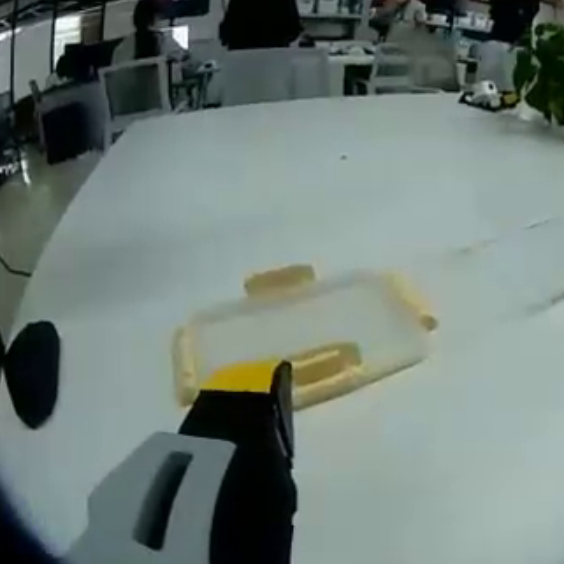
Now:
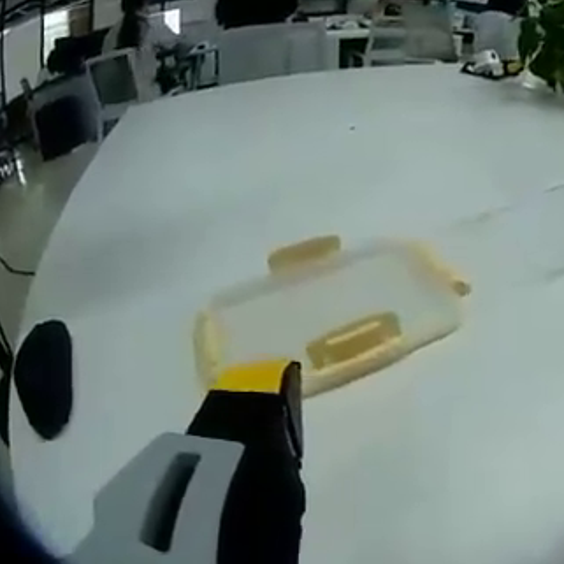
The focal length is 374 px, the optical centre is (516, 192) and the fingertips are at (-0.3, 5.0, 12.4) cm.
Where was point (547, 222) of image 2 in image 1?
[528, 257]
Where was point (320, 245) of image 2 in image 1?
[294, 273]
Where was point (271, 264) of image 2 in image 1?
[247, 288]
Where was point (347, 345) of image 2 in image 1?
[307, 370]
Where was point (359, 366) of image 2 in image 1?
[320, 391]
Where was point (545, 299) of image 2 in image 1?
[516, 335]
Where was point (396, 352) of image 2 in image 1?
[358, 380]
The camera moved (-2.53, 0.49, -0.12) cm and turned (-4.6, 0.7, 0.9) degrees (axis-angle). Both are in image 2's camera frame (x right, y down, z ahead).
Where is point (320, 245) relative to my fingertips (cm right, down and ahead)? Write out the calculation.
Match in image 1: (294, 273)
Lens distortion: too large to triangulate
Estimated depth ~ 24.8 cm
Right of the camera ~ -14.5 cm
Down from the camera ~ 3.9 cm
From the fingertips = (right, down, depth) - fingertips = (-14.5, 3.9, 24.8) - (-0.3, 5.0, 12.4) = (-14.2, -1.1, 12.4) cm
If I closed now, would that point be between the fingertips? no
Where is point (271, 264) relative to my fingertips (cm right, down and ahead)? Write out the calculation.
Match in image 1: (247, 288)
Lens distortion: too large to triangulate
Estimated depth ~ 22.2 cm
Right of the camera ~ -17.5 cm
Down from the camera ~ 5.2 cm
From the fingertips = (right, down, depth) - fingertips = (-17.5, 5.2, 22.2) - (-0.3, 5.0, 12.4) = (-17.2, 0.2, 9.8) cm
If I closed now, would that point be between the fingertips? no
